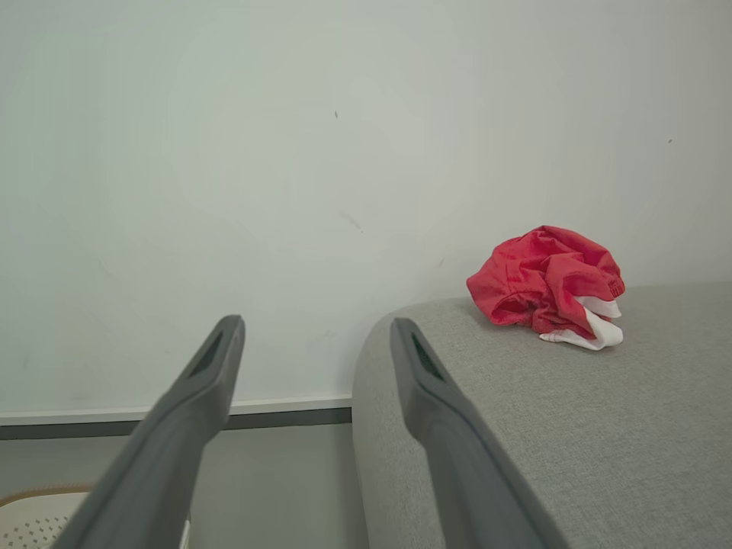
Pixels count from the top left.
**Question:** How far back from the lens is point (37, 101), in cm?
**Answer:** Approximately 49.5 cm.

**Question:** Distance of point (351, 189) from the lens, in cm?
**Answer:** Approximately 61.5 cm.

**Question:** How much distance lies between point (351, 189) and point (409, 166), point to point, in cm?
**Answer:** Approximately 9.7 cm.

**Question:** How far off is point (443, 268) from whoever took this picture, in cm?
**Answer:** Approximately 68.9 cm.

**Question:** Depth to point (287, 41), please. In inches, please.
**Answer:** Approximately 21.0 in.

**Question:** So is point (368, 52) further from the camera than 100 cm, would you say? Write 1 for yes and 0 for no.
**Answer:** 0

